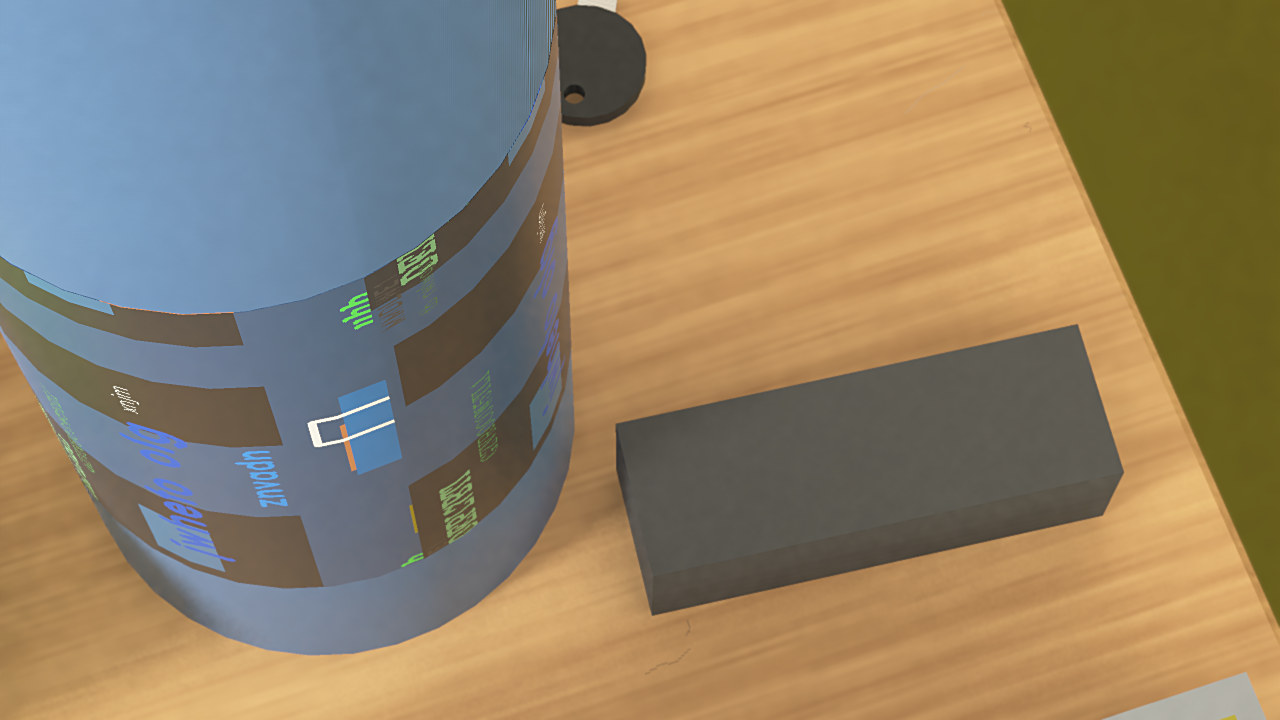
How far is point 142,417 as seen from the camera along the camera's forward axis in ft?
1.284

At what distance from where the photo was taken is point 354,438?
400mm

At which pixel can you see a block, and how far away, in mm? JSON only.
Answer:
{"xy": [866, 468], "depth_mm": 484}

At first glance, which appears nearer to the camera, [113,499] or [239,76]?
[239,76]

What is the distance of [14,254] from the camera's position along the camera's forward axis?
1.146ft

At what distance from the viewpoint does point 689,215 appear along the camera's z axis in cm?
52.7

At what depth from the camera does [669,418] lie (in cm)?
48.7

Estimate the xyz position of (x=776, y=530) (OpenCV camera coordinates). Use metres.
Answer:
(0.023, 0.029, 0.480)

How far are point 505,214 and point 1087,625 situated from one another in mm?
171

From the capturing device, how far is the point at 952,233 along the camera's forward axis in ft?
1.725

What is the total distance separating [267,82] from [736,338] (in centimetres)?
22.7

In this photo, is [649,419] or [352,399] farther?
[649,419]

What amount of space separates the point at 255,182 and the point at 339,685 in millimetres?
190

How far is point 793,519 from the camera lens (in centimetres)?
48.1

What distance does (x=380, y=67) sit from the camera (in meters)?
0.309

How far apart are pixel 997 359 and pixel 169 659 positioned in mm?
153

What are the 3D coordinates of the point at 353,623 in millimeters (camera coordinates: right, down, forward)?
(-48, 44, 479)
